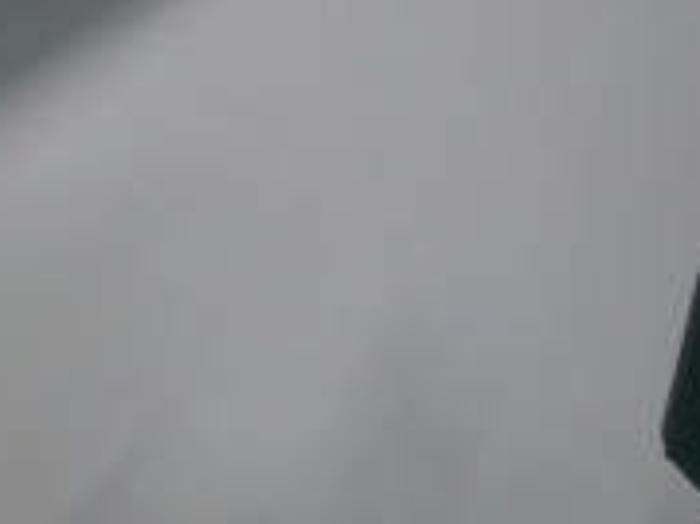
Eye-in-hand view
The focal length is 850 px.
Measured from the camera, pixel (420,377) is 15.5 centimetres away.
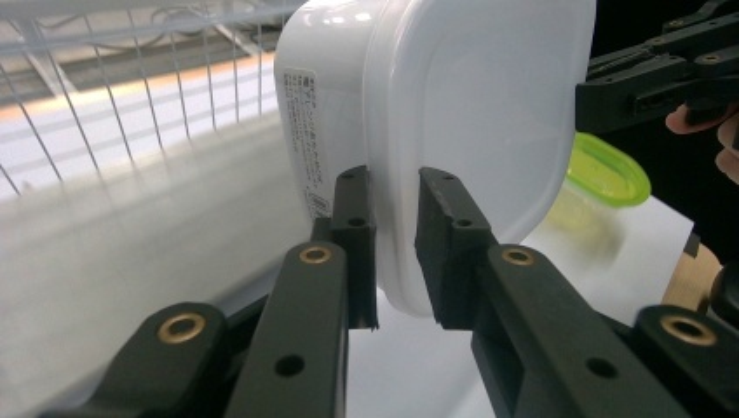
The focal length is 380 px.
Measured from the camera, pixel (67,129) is 33.1 centimetres away.
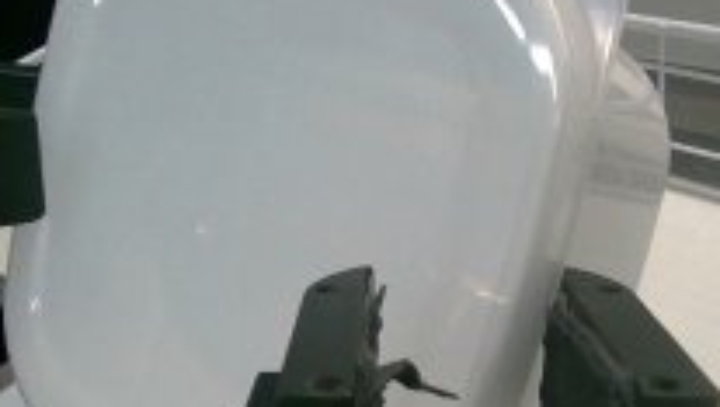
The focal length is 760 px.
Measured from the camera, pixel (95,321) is 18.0 centimetres away.
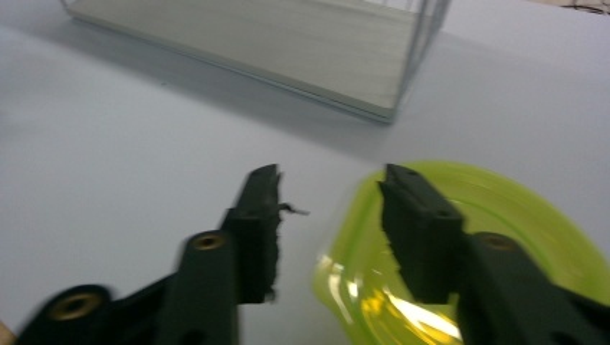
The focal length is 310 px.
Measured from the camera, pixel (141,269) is 19.1 centimetres away.
